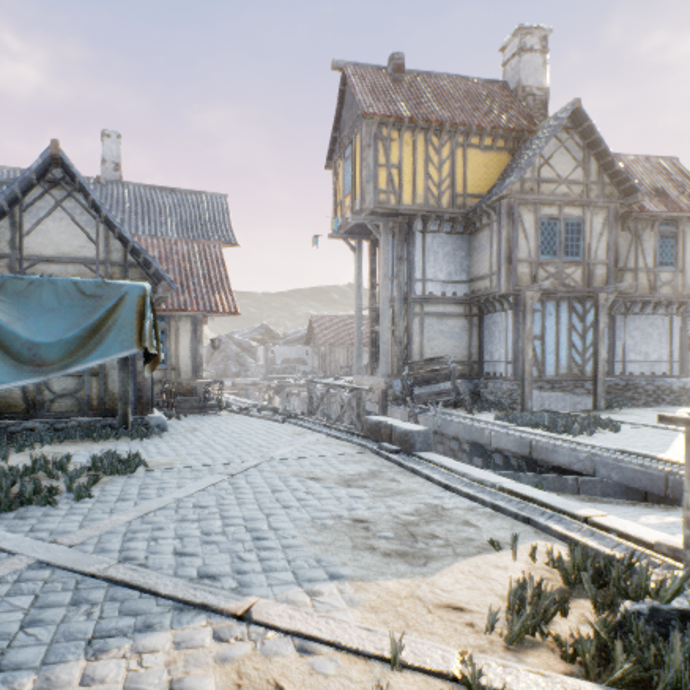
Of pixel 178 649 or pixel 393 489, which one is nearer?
pixel 178 649

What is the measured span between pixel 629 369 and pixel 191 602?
67.7 ft

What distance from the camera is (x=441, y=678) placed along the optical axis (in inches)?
112

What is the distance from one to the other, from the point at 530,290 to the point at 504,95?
30.3 ft

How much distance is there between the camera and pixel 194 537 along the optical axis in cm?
486

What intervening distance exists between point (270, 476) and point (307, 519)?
2.09m

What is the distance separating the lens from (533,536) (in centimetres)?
527

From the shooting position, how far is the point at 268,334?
69773 millimetres

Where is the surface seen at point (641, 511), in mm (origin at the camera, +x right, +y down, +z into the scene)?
(4367, 2498, 7888)

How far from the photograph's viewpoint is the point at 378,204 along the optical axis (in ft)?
58.5

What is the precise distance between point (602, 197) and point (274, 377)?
32515mm

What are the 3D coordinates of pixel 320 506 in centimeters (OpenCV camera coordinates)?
(-32, 198, 607)

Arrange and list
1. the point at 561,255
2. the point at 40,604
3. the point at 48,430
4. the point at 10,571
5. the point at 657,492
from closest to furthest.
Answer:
the point at 40,604
the point at 10,571
the point at 657,492
the point at 48,430
the point at 561,255

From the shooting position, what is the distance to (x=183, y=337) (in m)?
17.1

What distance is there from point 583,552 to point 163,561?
12.3 feet

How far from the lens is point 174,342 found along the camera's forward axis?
55.7ft

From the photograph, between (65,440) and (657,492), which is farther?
(65,440)

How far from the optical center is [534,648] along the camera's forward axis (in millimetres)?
3212

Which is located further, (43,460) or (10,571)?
(43,460)

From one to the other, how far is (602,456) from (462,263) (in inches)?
443

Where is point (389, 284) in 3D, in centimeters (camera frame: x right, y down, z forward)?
(167, -237, 2053)

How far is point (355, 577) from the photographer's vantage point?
4115 mm

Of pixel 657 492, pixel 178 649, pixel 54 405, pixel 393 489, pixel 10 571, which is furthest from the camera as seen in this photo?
pixel 54 405
